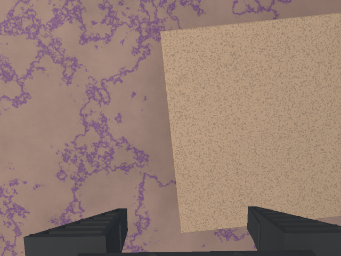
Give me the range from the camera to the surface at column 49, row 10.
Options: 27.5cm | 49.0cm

27.5cm

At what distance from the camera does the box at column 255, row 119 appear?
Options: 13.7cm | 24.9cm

24.9cm

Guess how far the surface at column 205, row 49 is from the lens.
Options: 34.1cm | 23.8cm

23.8cm

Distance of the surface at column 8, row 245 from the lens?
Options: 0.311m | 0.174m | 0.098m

0.311m

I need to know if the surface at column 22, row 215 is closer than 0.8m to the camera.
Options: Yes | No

Yes

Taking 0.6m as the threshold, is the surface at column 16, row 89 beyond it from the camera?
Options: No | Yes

No

